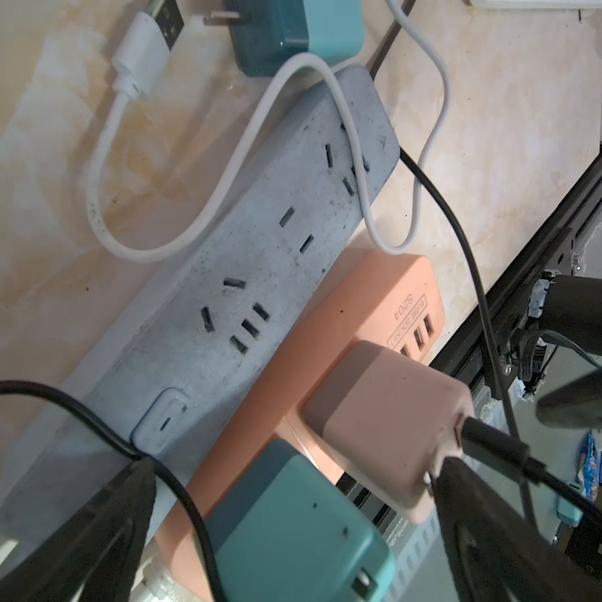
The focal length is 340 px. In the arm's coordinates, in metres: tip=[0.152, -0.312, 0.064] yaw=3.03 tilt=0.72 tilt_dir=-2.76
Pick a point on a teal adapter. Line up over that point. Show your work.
Teal adapter: pixel (295, 526)
Going straight down, the gripper lands at: (239, 437)
Error right in the image: about -0.001 m
Error up in the image: about -0.009 m
Image right, in the arm's axes = (cos(yaw), sin(yaw)) = (cos(3.03), sin(3.03)) = (-0.994, 0.111)
Image up, in the arm's axes = (-sin(yaw), cos(yaw)) = (-0.111, -0.994)
Move = error right * image right + error up * image up = -0.001 * (-0.994, 0.111) + (-0.009) * (-0.111, -0.994) = (0.002, 0.009) m
New position = tip + move = (0.152, -0.312) + (0.002, 0.009) = (0.154, -0.303) m
Distance to move = sqrt(0.002^2 + 0.009^2) = 0.009 m
Lined up already (within 0.02 m)? 0.009 < 0.02, so yes
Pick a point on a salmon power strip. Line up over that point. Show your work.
Salmon power strip: pixel (372, 303)
Going straight down, the gripper lands at: (239, 437)
Error right in the image: about 0.068 m
Error up in the image: about 0.037 m
Image right, in the arm's axes = (cos(yaw), sin(yaw)) = (cos(3.03), sin(3.03)) = (-0.994, 0.111)
Image up, in the arm's axes = (-sin(yaw), cos(yaw)) = (-0.111, -0.994)
Move = error right * image right + error up * image up = 0.068 * (-0.994, 0.111) + 0.037 * (-0.111, -0.994) = (-0.072, -0.029) m
New position = tip + move = (0.152, -0.312) + (-0.072, -0.029) = (0.080, -0.341) m
Distance to move = sqrt((-0.072)^2 + (-0.029)^2) = 0.078 m
Lined up already (within 0.02 m)? 0.078 >= 0.02, so no
